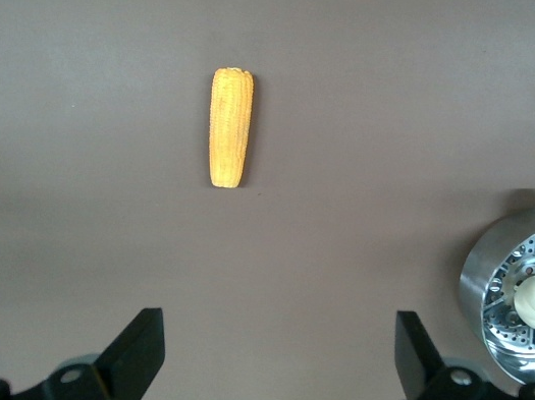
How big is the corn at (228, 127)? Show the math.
Physical span ≈ 15.1 cm
Opposite edges: (223, 186), (234, 68)
Apparent span = √((234 - 223)² + (186 - 68)²) = 119 px
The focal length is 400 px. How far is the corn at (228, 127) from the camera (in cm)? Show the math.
Depth = focal length · physical span / apparent span = 400 · 15.1 / 119 = 50.8 cm
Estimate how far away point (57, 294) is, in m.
0.57
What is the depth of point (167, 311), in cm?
58.3
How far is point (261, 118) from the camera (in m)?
0.54
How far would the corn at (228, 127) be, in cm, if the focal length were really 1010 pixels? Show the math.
Depth = focal length · physical span / apparent span = 1010 · 15.1 / 119 = 128.2 cm
